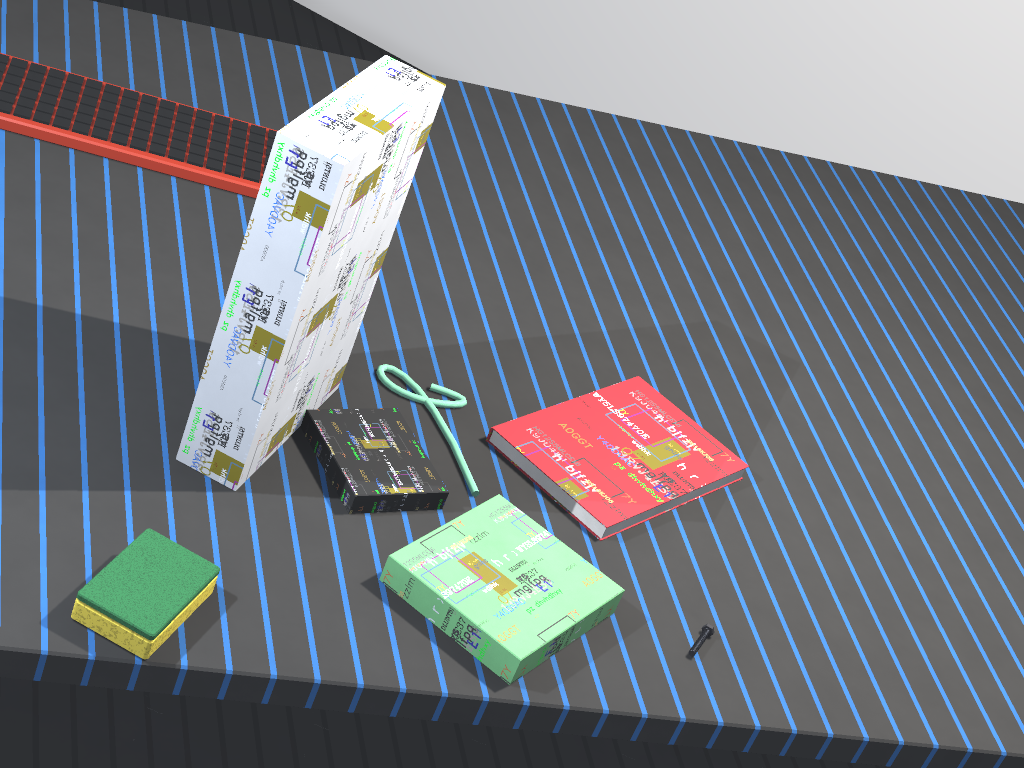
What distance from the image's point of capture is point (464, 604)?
1.557 metres

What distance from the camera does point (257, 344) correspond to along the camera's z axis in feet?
5.084

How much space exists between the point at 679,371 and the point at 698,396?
4.0 cm

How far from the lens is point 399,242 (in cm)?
202.6

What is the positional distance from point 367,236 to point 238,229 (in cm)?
35.8

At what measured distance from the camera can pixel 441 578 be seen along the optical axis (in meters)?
1.574

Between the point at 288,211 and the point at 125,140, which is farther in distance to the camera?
the point at 125,140

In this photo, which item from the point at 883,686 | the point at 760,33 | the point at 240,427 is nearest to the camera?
the point at 240,427

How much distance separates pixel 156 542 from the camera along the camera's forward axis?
1.499 metres

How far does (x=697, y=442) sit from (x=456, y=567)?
37.2 centimetres

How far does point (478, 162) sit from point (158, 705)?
0.771 meters

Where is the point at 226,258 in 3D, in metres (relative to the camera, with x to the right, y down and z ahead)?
(-0.268, -0.118, 1.895)

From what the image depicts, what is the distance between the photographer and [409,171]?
5.396 feet

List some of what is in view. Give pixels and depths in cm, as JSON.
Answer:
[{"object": "box", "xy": [502, 587], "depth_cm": 159.0}]

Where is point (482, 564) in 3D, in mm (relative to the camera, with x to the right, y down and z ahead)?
(-23, 143, 1605)

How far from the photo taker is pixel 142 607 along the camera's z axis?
1438 mm

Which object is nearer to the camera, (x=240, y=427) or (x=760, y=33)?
(x=240, y=427)

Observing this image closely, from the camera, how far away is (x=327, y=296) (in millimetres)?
1592
